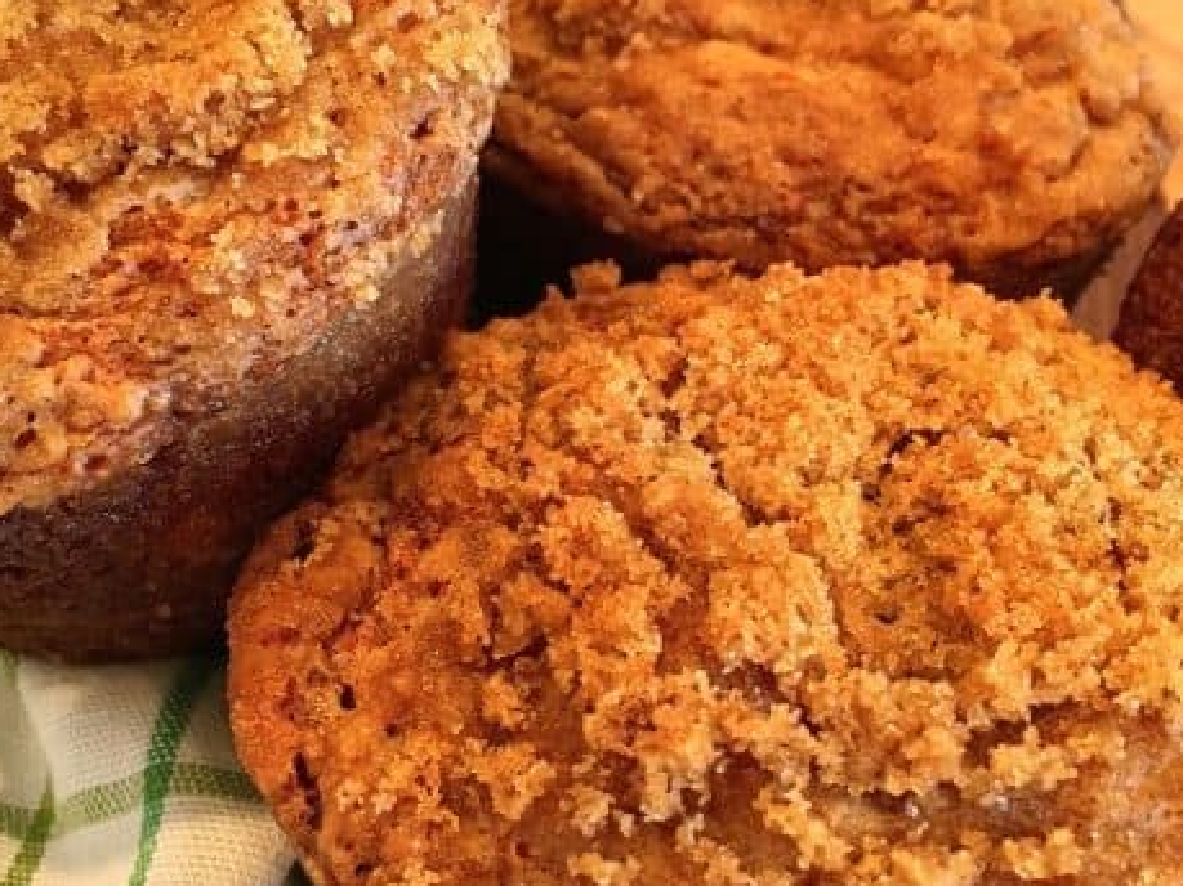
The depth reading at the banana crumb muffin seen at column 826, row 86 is 29.0cm.
